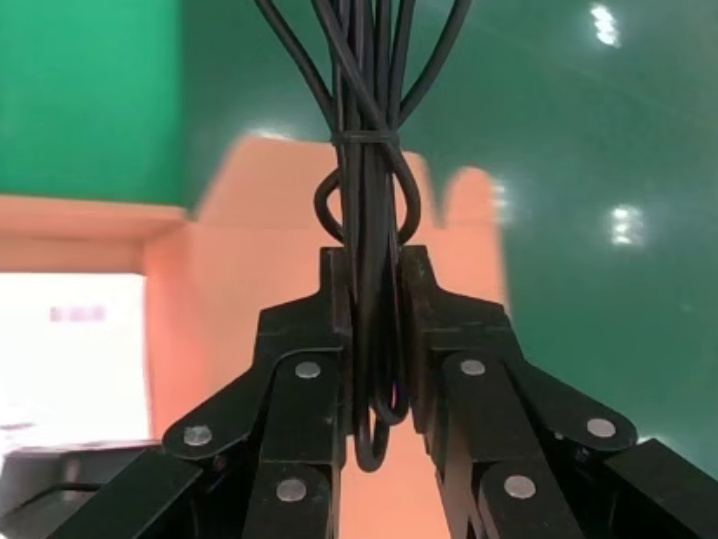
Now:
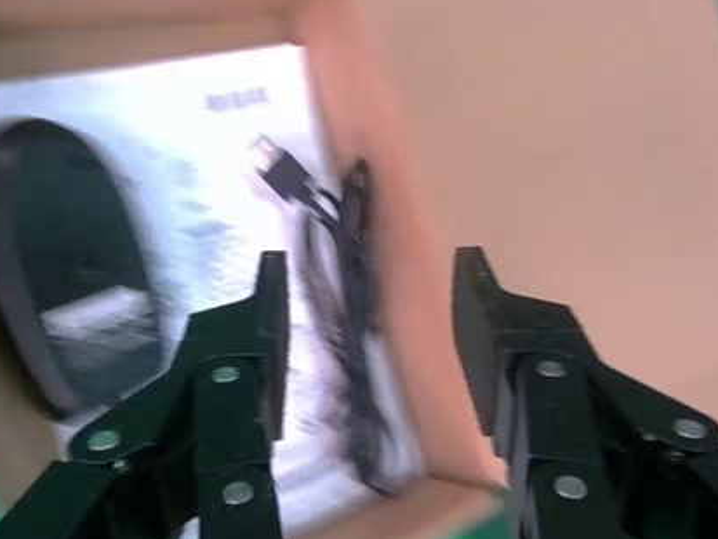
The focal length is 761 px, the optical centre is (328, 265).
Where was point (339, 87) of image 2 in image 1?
[167, 317]
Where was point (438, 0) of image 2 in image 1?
[275, 251]
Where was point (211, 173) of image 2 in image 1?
[35, 374]
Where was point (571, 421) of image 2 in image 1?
on the gripper
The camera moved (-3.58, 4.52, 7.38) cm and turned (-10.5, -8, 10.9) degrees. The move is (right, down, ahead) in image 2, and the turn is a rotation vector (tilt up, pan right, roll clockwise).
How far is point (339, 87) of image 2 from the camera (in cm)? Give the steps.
Match in image 1: (167, 317)
Lens distortion: small
With the camera's turn undone = (167, 317) rotated by (10.5, 8, -10.9) degrees = (274, 197)
Parallax in y = 197 − 87 = 110 px
Pixels from centre = 197 − 265 = -68 px
Depth = (focal length × move down − pixels from centre × move ahead) ÷ parallax = (761 × 4.52 − (-68) × 7.38) ÷ 110 = (3439.72 − (-501.84)) ÷ 110 = 3941.56 ÷ 110 = 35.8 cm
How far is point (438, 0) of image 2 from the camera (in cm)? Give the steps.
Match in image 1: (275, 251)
Lens distortion: small
With the camera's turn undone = (275, 251) rotated by (10.5, 8, -10.9) degrees = (366, 110)
Parallax in y = 110 − 0 = 110 px
Pixels from centre = 110 − 265 = -155 px
Depth = (focal length × move down − pixels from centre × move ahead) ÷ parallax = (761 × 4.52 − (-155) × 7.38) ÷ 110 = (3439.72 − (-1143.9)) ÷ 110 = 4583.62 ÷ 110 = 41.7 cm
